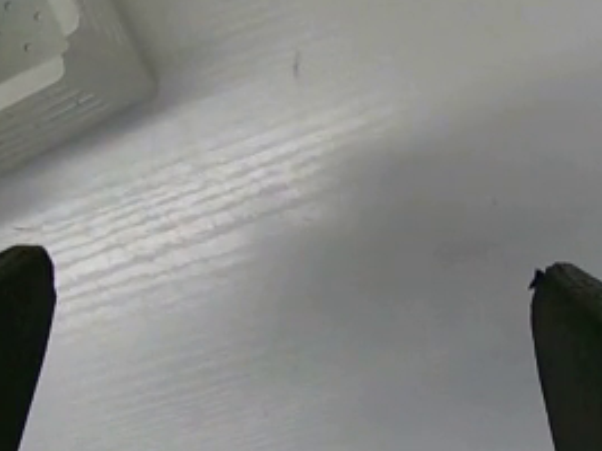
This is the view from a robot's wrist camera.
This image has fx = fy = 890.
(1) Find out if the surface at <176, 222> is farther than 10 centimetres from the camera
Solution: Yes.
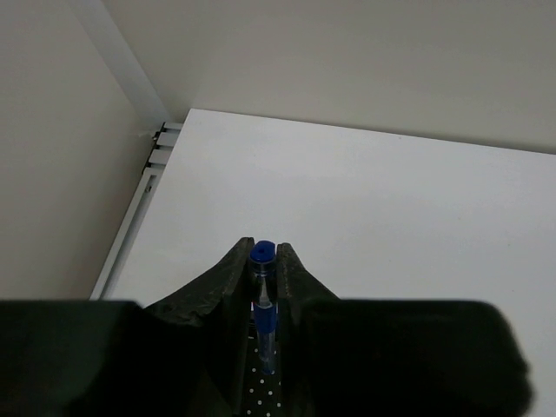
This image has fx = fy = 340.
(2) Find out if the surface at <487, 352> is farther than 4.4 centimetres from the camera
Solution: No.
